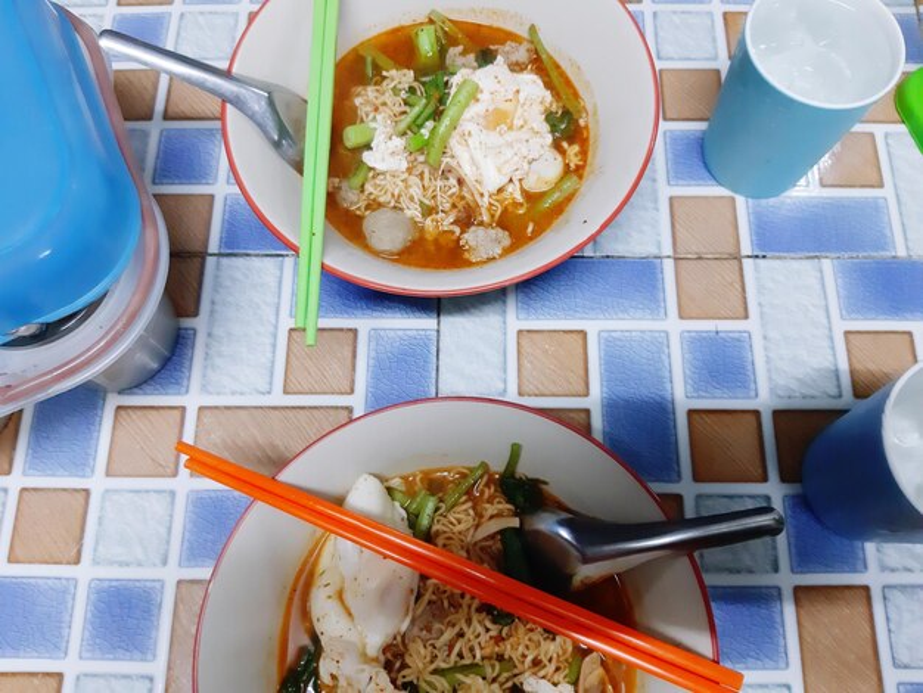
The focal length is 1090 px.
What's the depth of the metal spoon seen at (631, 543) in this frame? No need to be exact.
Answer:
16 inches
